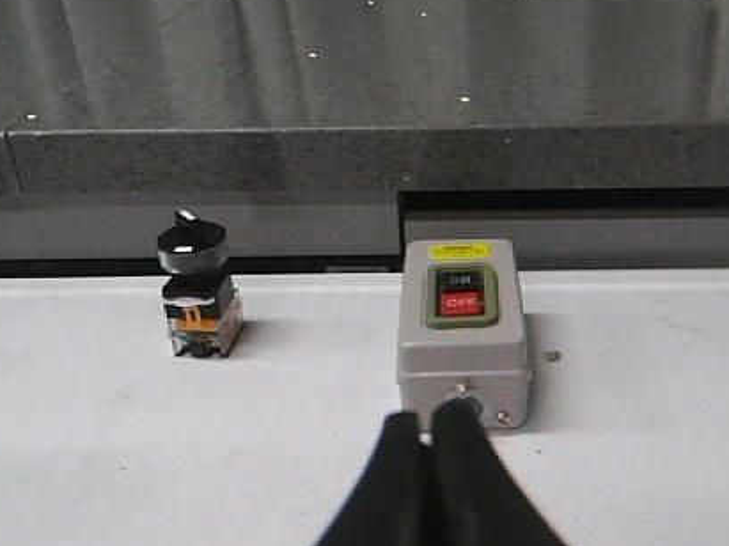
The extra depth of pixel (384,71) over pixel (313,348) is 4.9 in.
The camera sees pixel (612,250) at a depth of 20.5 in.
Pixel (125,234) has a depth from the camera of 21.7 in.
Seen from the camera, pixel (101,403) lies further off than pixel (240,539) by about 3.4 in.
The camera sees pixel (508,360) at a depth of 14.7 in.
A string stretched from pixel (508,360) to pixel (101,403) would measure 8.0 in.
